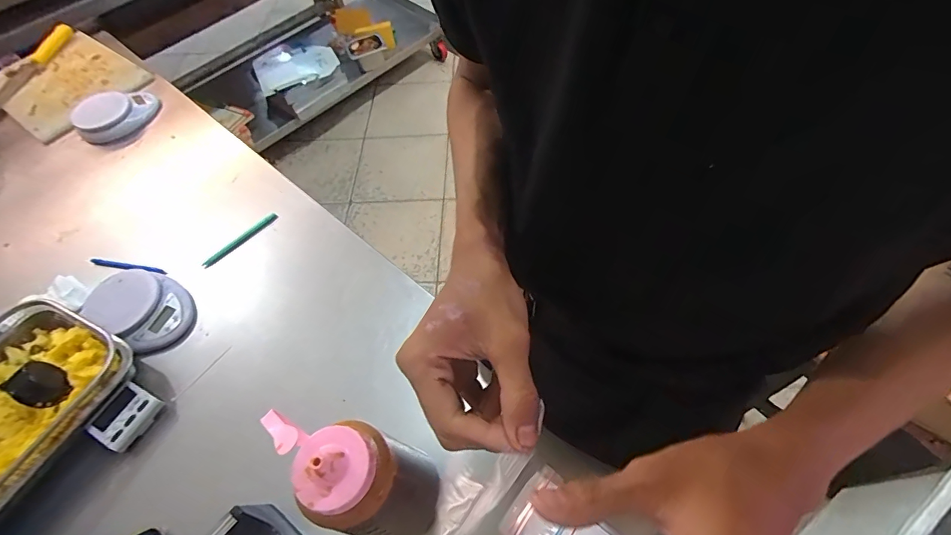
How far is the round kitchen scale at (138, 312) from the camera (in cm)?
64.6
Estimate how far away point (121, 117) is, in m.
0.856
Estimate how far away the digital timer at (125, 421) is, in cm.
56.2
